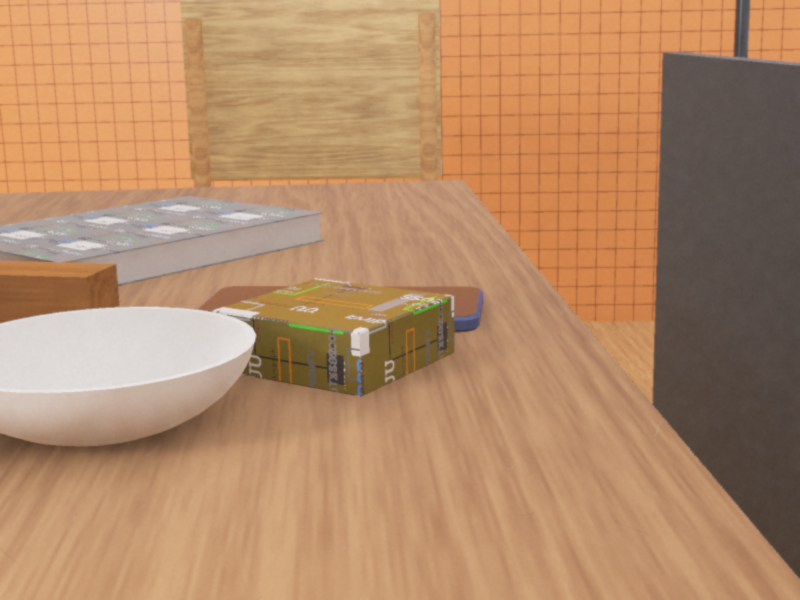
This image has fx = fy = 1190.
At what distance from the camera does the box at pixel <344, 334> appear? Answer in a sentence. Its depth is about 0.50m.
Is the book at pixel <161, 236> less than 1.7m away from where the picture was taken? yes
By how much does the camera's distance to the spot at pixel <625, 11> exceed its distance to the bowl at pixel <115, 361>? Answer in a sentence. It's 2.52m deeper.
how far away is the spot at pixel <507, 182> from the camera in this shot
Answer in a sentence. I'd say 3.15m.
